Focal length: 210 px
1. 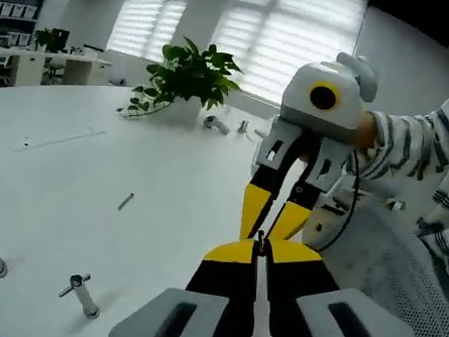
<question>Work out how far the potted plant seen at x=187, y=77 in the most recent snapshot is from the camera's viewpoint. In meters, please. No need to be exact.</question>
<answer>0.8 m</answer>
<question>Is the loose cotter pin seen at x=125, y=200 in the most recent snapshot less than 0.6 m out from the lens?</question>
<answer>yes</answer>
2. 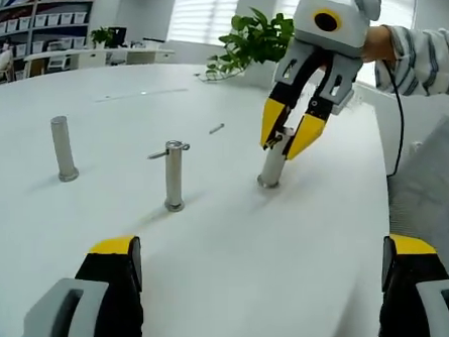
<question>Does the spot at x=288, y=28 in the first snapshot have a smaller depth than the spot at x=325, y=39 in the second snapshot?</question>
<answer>no</answer>
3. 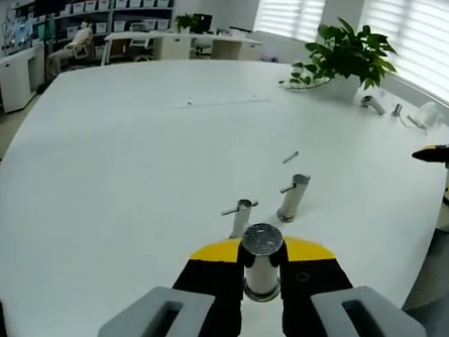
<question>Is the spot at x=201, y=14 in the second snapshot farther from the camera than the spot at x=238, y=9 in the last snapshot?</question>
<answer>no</answer>
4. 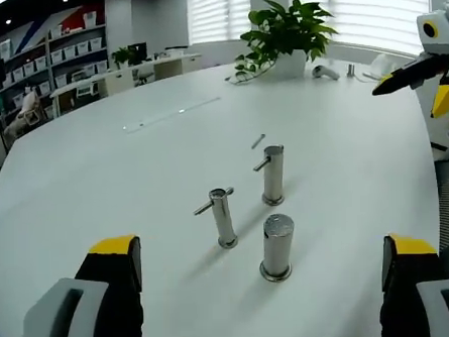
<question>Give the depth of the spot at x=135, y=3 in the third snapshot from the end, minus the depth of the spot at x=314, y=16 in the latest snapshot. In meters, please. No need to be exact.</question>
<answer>3.2 m</answer>
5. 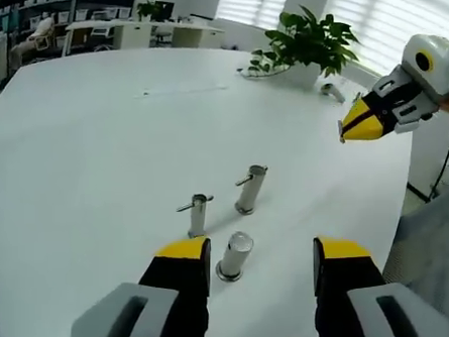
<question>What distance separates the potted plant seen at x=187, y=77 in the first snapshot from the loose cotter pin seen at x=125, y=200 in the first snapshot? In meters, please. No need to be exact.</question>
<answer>0.6 m</answer>
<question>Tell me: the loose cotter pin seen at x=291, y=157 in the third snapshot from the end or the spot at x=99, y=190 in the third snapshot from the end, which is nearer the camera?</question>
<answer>the spot at x=99, y=190 in the third snapshot from the end</answer>
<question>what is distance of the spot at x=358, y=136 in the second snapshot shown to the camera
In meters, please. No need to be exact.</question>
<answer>0.5 m</answer>
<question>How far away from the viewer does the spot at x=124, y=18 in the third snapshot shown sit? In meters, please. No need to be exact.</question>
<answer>3.6 m</answer>
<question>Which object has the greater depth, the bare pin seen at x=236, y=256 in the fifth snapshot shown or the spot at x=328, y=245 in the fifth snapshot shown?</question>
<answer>the bare pin seen at x=236, y=256 in the fifth snapshot shown</answer>
